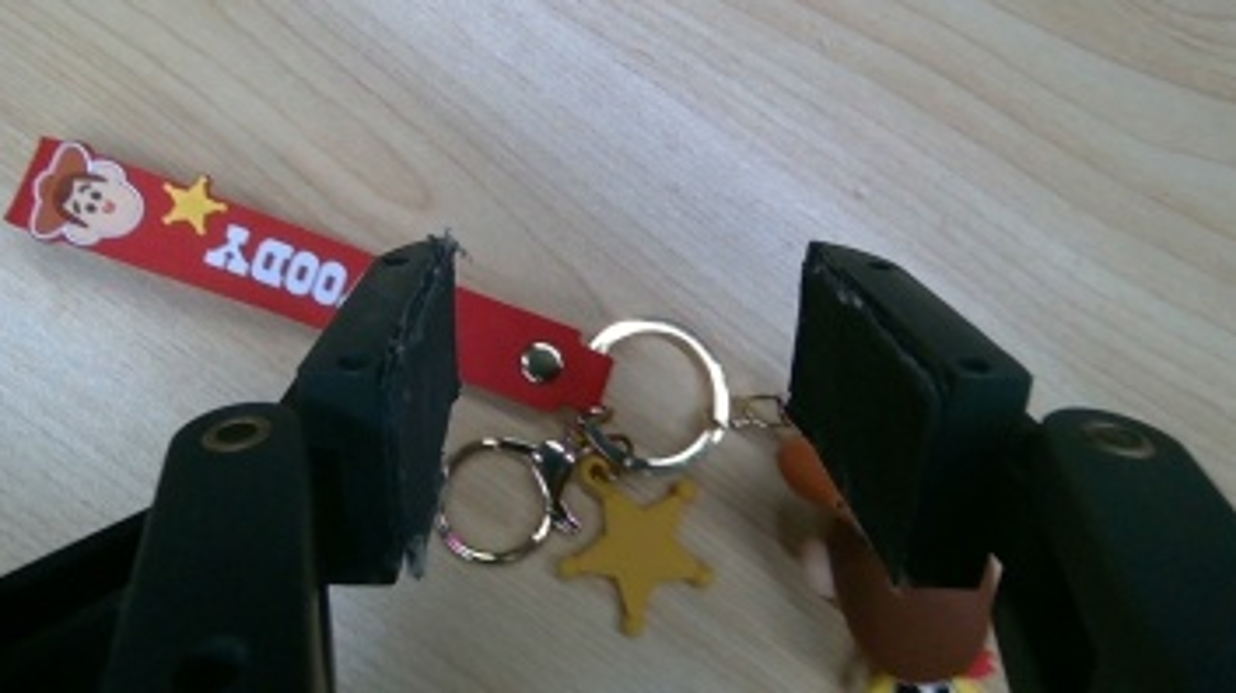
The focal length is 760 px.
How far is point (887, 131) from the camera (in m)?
0.165
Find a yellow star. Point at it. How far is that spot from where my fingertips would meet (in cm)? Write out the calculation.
Where the fingertips would meet: pixel (625, 331), depth ≈ 11.2 cm
Yellow star: pixel (632, 551), depth ≈ 14.5 cm
Forward = object depth - fingertip depth = 14.5 - 11.2 = 3.3 cm
Right of the fingertips ≈ 0.4 cm
Down from the fingertips ≈ 4.5 cm
Straight-line distance = √(forward² + right² + down²) = √(3.3² + 0.4² + 4.5²) = 5.6 cm
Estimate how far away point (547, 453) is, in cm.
14.6
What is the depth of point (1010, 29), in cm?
17.2
